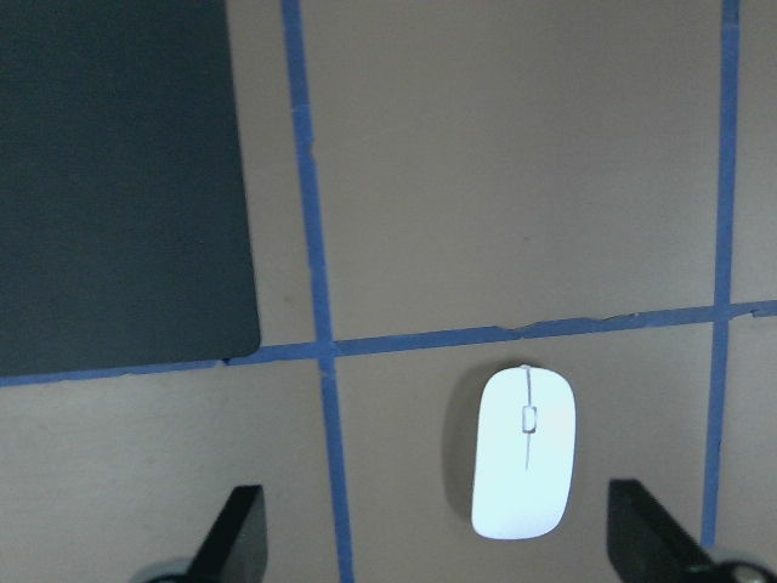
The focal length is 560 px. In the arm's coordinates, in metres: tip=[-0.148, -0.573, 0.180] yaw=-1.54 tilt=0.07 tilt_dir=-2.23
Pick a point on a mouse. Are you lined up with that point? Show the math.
Mouse: pixel (525, 450)
Going straight down, the gripper lands at: (396, 343)
Offset right in the image: about 0.072 m
Offset up in the image: about -0.061 m
Image right, in the arm's axes = (cos(yaw), sin(yaw)) = (cos(-1.54), sin(-1.54)) = (0.031, -1.000)
Image up, in the arm's axes = (-sin(yaw), cos(yaw)) = (1.000, 0.031)
Move = offset right * image right + offset up * image up = 0.072 * (0.031, -1.000) + (-0.061) * (1.000, 0.031) = (-0.059, -0.074) m
Target = tip + move = (-0.148, -0.573) + (-0.059, -0.074) = (-0.207, -0.647) m
Distance to move = sqrt((-0.059)^2 + (-0.074)^2) = 0.095 m
Lined up (within 0.02 m)? 0.095 >= 0.02, so no
